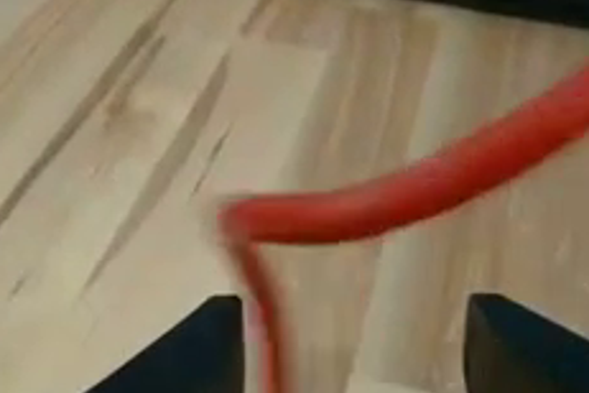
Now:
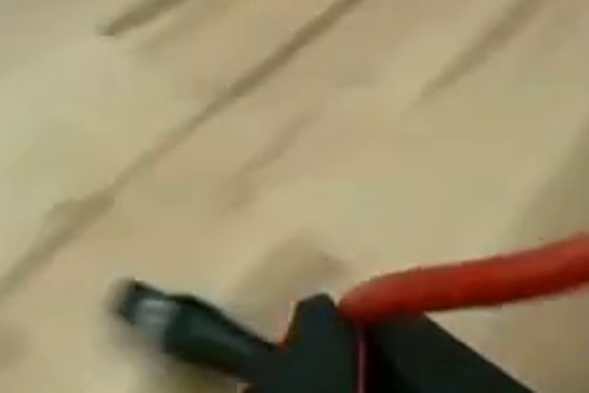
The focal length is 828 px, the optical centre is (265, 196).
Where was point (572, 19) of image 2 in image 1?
[225, 146]
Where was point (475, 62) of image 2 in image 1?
[139, 221]
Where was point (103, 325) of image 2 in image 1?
out of view
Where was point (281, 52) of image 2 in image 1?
out of view
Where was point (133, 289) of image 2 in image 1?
out of view
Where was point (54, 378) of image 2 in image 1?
out of view
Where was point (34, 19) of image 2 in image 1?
out of view
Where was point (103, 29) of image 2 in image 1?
out of view
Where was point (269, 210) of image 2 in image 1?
out of view
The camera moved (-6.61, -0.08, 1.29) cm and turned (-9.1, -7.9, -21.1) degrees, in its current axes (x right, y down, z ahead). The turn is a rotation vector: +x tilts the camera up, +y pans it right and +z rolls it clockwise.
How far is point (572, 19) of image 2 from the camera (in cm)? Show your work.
Same point in image 1: (225, 146)
Lens distortion: small
With the camera's turn undone = (225, 146) rotated by (9.1, 7.9, 21.1) degrees = (383, 24)
Disparity in x = 383 - 572 = -189 px
Pixels from centre = 383 - 265 = 118 px
Depth = (focal length * move right - pixels from centre * move ahead) / disparity = (828 * (-6.61) - 118 * 1.29) / (-189) = (-5473.08 - 152.22) / (-189) = -5625.3 / (-189) = 29.8 cm
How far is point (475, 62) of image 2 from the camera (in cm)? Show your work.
Same point in image 1: (139, 221)
Lens distortion: small
With the camera's turn undone = (139, 221) rotated by (9.1, 7.9, 21.1) degrees = (275, 66)
Disparity in x = 275 - 475 = -200 px
Pixels from centre = 275 - 265 = 10 px
Depth = (focal length * move right - pixels from centre * move ahead) / disparity = (828 * (-6.61) - 10 * 1.29) / (-200) = (-5473.08 - 12.9) / (-200) = -5485.98 / (-200) = 27.4 cm
